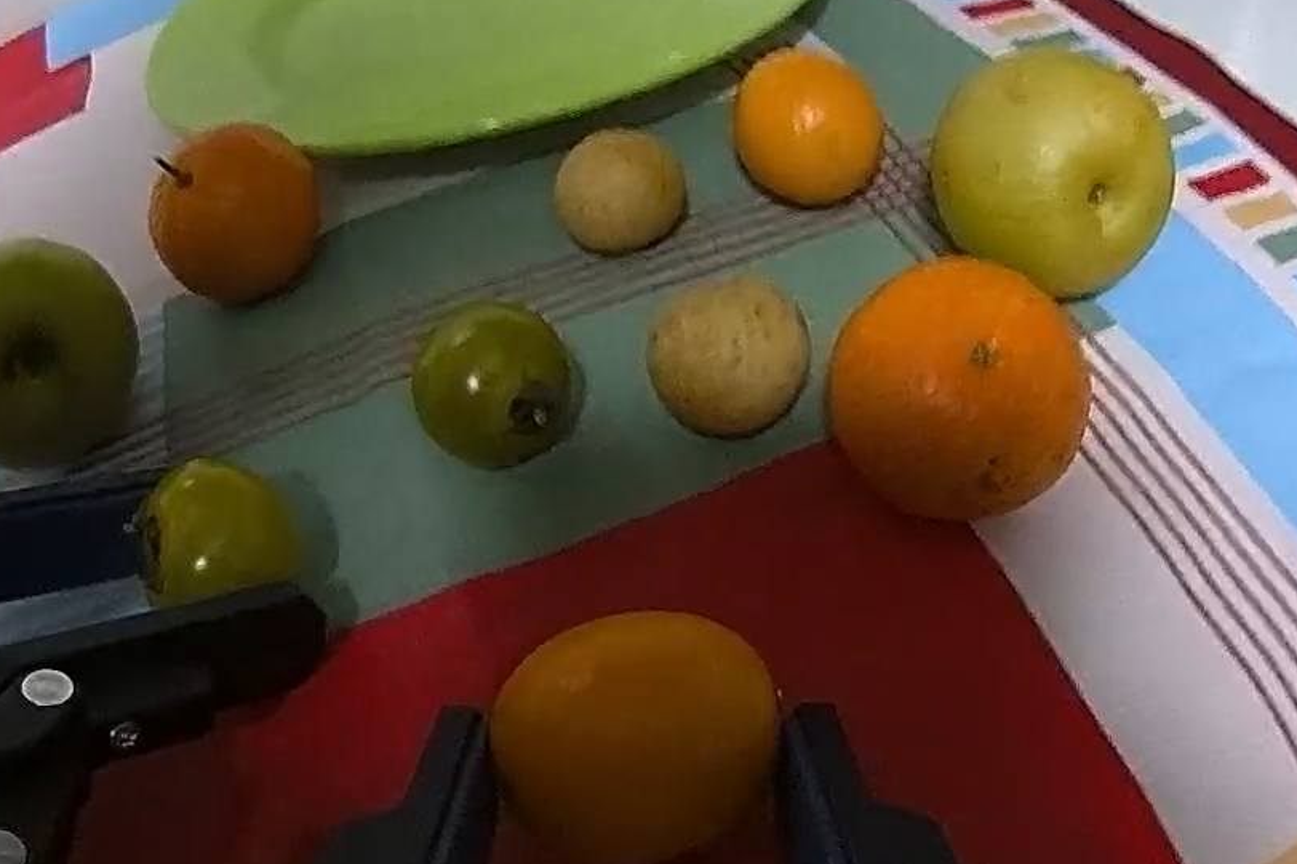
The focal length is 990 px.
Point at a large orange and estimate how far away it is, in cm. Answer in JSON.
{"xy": [953, 380], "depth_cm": 13.7}
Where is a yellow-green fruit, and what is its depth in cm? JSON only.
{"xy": [1051, 156], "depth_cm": 15.7}
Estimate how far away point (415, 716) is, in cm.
14.8
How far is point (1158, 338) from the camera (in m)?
0.177
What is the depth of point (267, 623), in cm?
13.7
